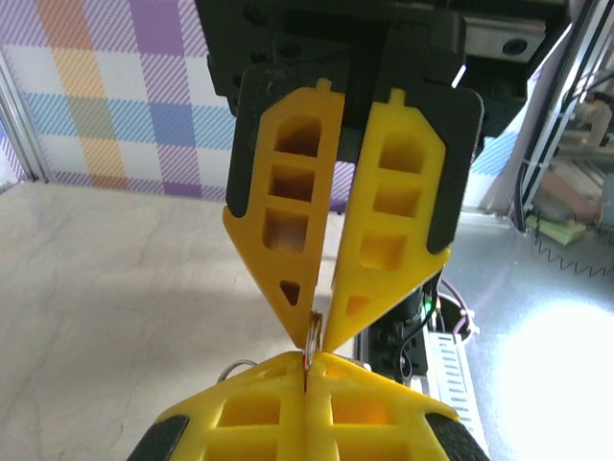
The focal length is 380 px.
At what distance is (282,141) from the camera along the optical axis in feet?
0.311

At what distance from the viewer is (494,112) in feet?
0.396

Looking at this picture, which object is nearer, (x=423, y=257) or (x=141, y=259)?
(x=423, y=257)

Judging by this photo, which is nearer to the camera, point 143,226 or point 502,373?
point 502,373

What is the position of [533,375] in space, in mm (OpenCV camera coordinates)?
(284, 175, 456)

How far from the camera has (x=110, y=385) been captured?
0.424 metres

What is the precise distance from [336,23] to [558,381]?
1.709 ft

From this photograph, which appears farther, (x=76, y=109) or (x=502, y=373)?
(x=76, y=109)

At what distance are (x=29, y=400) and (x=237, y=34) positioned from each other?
18.64 inches

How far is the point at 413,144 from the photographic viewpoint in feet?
0.299

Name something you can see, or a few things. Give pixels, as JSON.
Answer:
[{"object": "edge-on silver keyring", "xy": [316, 332]}]

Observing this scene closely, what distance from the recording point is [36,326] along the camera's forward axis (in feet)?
1.595

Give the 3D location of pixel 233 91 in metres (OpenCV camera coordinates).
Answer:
(-0.023, -0.048, 0.128)

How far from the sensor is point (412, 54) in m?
0.090

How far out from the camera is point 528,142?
671 mm

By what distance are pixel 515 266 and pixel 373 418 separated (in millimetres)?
647

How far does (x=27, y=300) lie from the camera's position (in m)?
0.521

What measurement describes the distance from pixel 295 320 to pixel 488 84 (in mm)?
95
